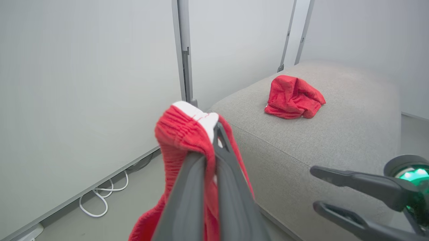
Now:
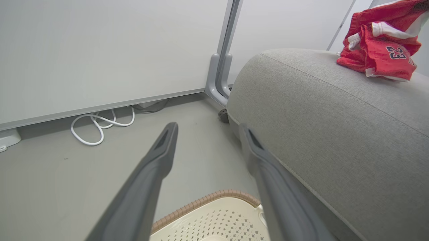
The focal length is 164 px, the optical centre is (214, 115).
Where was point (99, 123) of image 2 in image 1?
[100, 194]
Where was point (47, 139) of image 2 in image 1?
[63, 220]
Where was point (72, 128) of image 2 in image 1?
[80, 204]
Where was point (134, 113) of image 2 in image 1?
[127, 175]
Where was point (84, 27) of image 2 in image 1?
[70, 135]
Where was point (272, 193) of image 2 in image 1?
on the gripper
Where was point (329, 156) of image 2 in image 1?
[270, 189]
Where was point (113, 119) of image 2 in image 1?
[111, 186]
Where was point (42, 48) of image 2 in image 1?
[43, 162]
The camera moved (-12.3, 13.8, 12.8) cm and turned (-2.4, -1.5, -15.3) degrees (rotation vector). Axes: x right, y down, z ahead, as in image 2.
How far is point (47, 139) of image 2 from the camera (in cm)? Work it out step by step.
In image 1: (63, 220)
Lens distortion: too large to triangulate
Depth by eye ≈ 47.3 cm
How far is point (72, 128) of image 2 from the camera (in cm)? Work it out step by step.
In image 1: (80, 204)
Lens distortion: too large to triangulate
Depth by eye ≈ 52.1 cm
